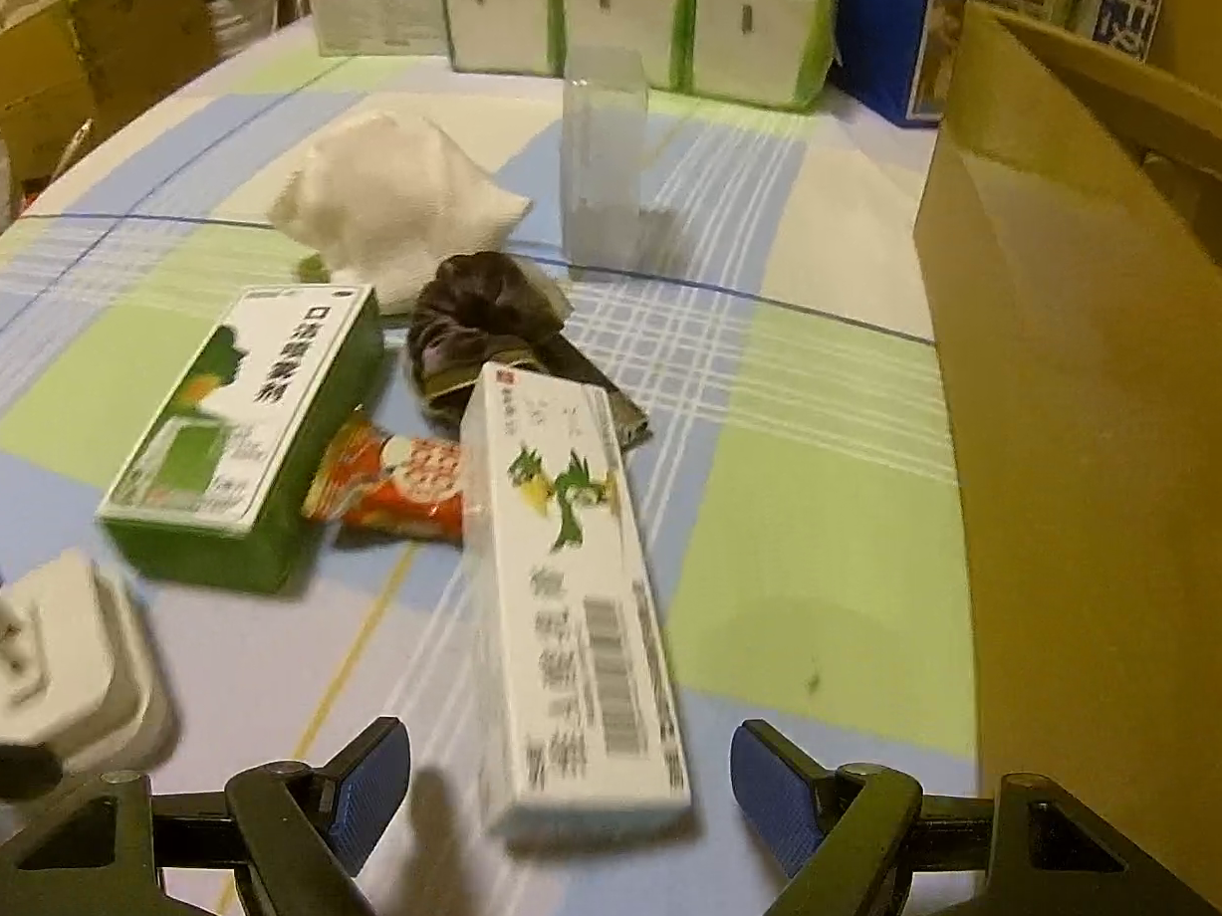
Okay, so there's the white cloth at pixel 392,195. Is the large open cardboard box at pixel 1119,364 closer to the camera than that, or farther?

Closer

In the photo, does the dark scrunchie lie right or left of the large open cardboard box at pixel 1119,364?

Left

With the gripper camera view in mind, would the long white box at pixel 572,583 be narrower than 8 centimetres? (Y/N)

Y

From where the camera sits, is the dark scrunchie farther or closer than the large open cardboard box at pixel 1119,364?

Farther

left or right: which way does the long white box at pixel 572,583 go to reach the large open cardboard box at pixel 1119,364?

Right

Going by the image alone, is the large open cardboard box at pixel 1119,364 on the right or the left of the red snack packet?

Right

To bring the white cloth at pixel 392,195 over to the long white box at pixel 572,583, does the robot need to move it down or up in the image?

Down

